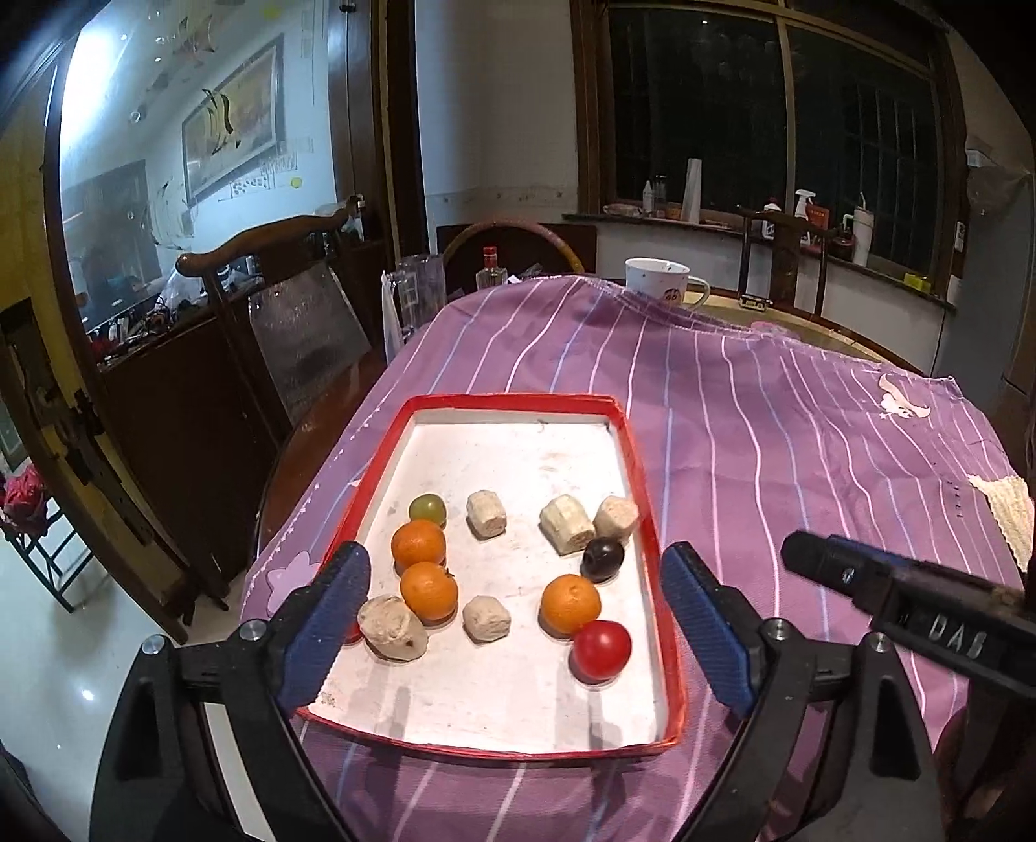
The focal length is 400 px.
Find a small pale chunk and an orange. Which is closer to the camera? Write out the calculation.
Small pale chunk: at (566, 524), depth ~ 24.9 cm
Orange: at (570, 603), depth ~ 19.6 cm
Depths: 19.6 < 24.9
Answer: orange
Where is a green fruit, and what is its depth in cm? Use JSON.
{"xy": [426, 507], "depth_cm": 26.9}
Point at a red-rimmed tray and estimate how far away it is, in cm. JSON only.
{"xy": [502, 700], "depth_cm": 17.6}
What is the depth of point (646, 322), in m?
0.552
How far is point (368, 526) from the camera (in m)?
0.278
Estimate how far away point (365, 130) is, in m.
1.143
